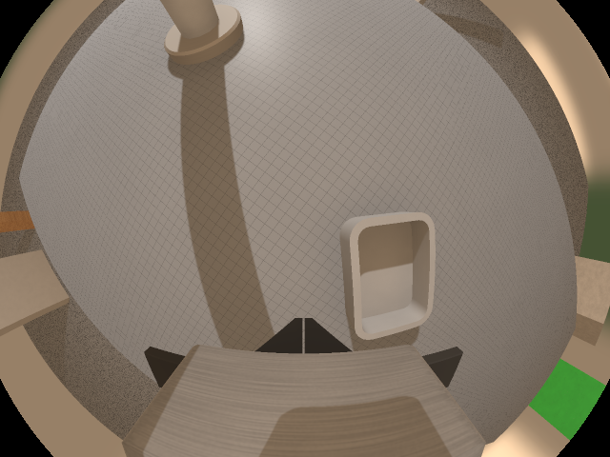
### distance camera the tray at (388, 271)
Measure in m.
0.178 meters

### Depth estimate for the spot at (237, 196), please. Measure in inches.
6.6 inches

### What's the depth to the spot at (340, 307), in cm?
18.1 centimeters

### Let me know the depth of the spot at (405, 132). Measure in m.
0.172 meters

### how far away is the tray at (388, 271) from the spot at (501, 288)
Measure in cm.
20.7 centimeters

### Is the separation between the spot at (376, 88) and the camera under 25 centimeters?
Yep

